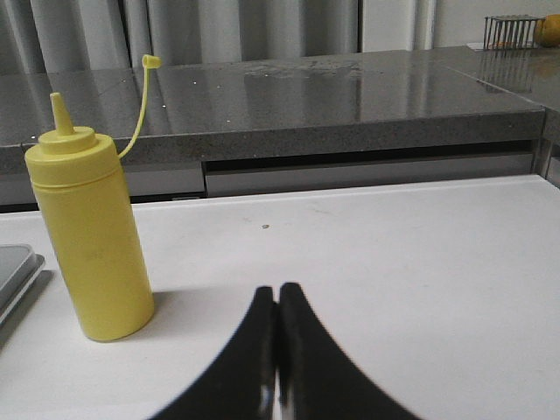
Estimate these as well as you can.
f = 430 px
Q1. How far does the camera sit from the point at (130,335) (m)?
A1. 0.371 meters

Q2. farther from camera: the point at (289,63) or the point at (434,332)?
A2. The point at (289,63)

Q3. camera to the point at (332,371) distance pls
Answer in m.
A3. 0.074 meters

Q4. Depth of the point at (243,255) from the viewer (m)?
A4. 0.473 meters

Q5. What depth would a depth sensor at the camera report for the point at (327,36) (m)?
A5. 1.153 meters

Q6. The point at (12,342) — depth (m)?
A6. 0.371 meters

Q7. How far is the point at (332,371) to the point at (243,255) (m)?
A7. 0.403 meters

